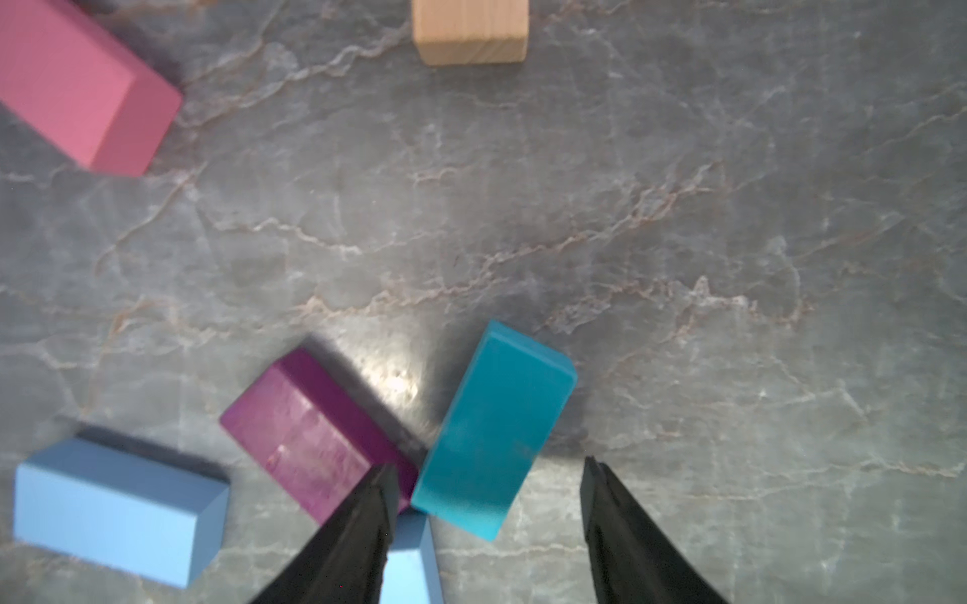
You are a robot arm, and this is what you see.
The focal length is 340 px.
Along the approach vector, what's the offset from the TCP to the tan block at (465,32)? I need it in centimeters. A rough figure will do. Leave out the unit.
4
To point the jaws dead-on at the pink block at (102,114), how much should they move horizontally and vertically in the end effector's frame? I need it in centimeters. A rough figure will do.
left 10 and up 9
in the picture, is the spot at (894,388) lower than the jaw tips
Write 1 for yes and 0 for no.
0
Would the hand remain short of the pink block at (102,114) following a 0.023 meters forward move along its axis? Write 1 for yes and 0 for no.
1
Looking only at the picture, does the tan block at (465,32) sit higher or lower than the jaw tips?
higher
